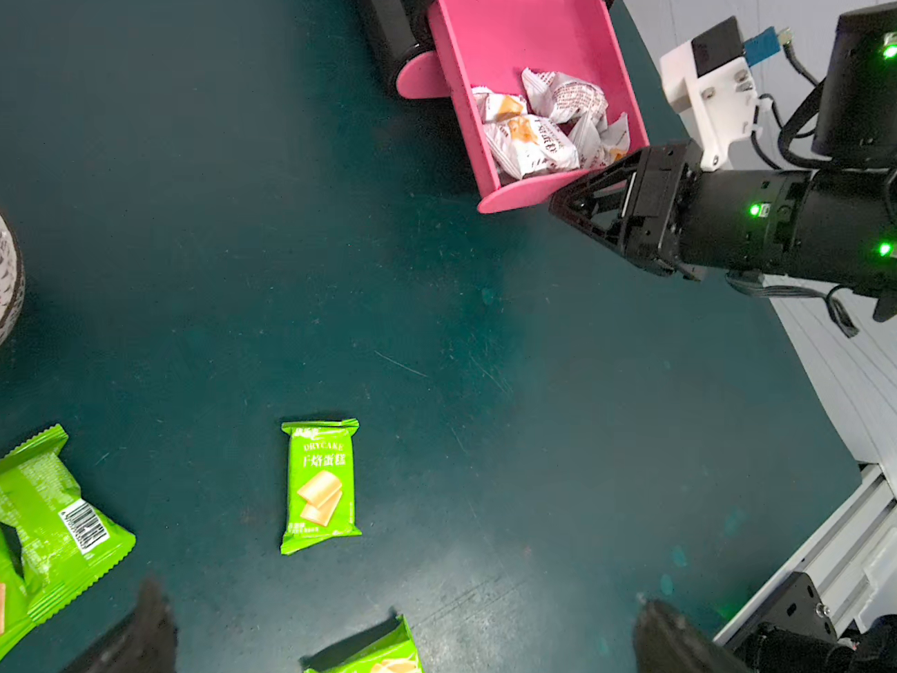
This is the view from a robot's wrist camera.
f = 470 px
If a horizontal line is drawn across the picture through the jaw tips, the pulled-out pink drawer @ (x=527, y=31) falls above it.
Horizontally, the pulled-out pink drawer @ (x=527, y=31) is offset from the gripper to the right.
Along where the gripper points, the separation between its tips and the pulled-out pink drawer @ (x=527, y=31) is 0.378 m.
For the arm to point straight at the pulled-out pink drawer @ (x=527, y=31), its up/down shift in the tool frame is 0.141 m up.
